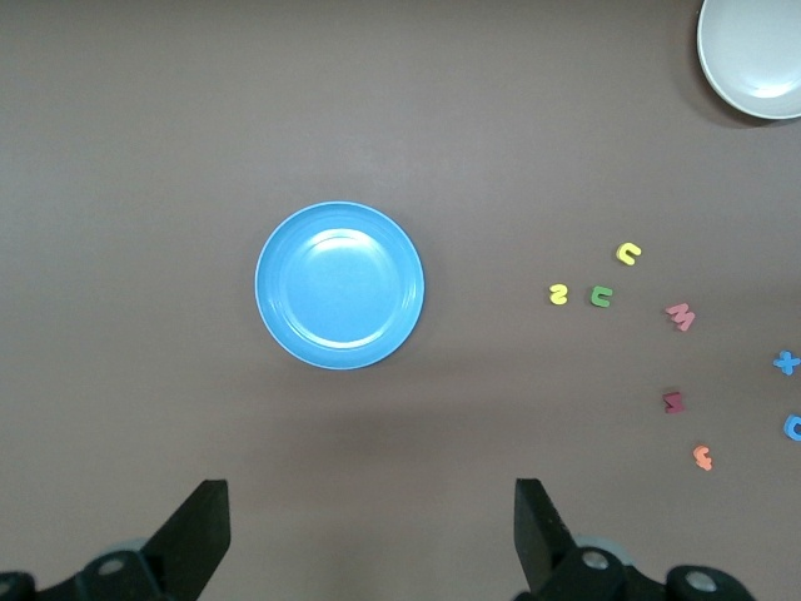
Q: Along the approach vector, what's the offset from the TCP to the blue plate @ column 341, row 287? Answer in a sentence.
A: Projected onto the approach axis, the distance from the fingertips to the blue plate @ column 341, row 287 comes to 42.6 cm.
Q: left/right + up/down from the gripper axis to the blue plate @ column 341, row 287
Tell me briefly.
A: Move the gripper 6.7 cm left and 4.8 cm up.
